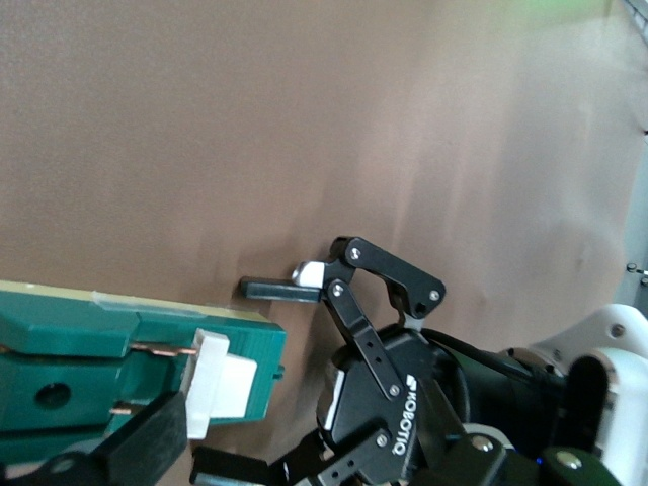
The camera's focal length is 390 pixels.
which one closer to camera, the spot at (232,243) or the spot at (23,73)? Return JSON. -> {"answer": "spot at (23,73)"}
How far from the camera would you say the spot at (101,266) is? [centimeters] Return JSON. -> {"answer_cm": 15.9}
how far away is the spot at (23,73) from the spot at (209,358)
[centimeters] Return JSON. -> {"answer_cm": 12.0}
